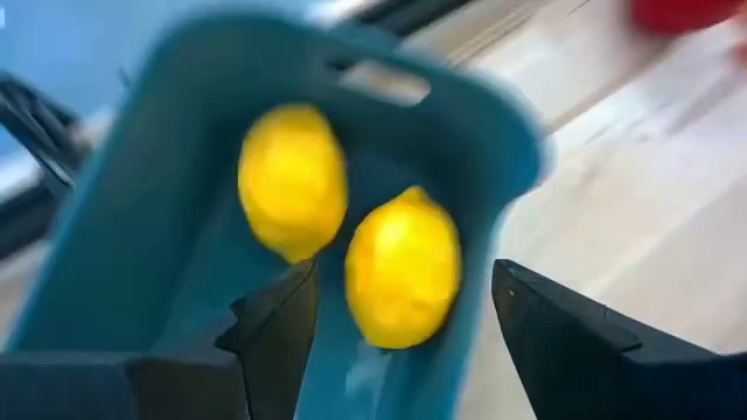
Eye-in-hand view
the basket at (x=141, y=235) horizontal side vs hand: Left
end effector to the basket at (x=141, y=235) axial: 4.2 centimeters
